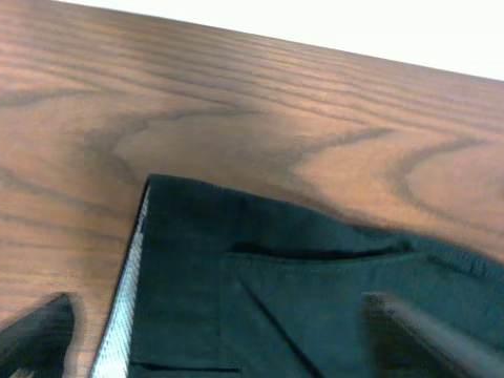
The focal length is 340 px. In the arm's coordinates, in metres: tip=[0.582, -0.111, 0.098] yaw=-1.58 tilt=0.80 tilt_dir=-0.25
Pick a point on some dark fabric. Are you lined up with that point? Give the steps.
Dark fabric: at (258, 273)
Spot straight below the gripper: (175, 305)
Gap right in the image: about 0.050 m
Gap up in the image: about 0.019 m
Image right, in the arm's axes = (cos(yaw), sin(yaw)) = (cos(-1.58), sin(-1.58)) = (-0.009, -1.000)
Image up, in the arm's axes = (-sin(yaw), cos(yaw)) = (1.000, -0.009)
Move = gap right * image right + gap up * image up = 0.050 * (-0.009, -1.000) + 0.019 * (1.000, -0.009) = (0.019, -0.050) m
Target = tip + move = (0.582, -0.111) + (0.019, -0.050) = (0.601, -0.161) m
Length of the move = sqrt(0.019^2 + (-0.050)^2) = 0.053 m
Lined up (within 0.02 m)? 0.053 >= 0.02, so no
